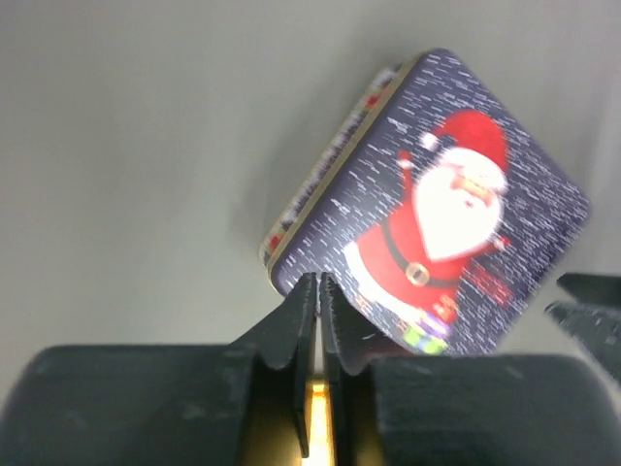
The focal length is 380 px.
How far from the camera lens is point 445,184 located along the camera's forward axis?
0.23 m

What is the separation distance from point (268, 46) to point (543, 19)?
0.728 feet

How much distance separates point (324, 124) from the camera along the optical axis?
26.7 centimetres

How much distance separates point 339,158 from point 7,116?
19.5cm

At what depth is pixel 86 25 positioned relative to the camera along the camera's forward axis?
0.22 meters

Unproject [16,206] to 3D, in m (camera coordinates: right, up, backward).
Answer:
(-0.182, 0.017, -0.228)

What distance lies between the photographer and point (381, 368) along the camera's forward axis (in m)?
0.04

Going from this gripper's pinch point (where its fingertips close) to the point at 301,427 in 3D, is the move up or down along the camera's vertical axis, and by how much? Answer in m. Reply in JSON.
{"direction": "down", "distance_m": 0.027}

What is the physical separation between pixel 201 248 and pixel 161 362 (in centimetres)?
23.6

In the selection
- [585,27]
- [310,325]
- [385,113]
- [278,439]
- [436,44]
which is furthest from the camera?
[585,27]

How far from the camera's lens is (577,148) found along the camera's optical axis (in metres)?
0.33

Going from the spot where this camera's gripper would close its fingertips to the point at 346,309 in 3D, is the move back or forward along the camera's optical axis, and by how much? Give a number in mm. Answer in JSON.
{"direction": "back", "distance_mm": 46}

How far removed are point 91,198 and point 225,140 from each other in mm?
92

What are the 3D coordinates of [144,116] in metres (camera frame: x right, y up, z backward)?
(-0.108, 0.073, -0.236)

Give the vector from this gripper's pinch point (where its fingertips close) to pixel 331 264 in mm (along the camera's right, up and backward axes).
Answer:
(8, 2, -66)

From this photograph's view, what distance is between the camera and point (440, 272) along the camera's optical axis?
0.783 ft

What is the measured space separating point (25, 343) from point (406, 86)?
0.943ft

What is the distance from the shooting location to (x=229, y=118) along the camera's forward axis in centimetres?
25.0

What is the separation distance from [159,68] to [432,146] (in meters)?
0.17

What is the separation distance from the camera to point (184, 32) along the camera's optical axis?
0.23 metres

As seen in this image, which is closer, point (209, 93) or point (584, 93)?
point (209, 93)

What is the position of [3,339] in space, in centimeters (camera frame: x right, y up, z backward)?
(-20.0, -6.8, -24.0)

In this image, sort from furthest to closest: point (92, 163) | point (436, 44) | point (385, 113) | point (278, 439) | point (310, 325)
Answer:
1. point (436, 44)
2. point (92, 163)
3. point (385, 113)
4. point (310, 325)
5. point (278, 439)

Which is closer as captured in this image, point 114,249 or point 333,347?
point 333,347

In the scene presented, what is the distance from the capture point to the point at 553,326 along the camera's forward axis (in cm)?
36.3

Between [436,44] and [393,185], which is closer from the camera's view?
[393,185]

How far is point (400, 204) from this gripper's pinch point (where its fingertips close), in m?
0.10
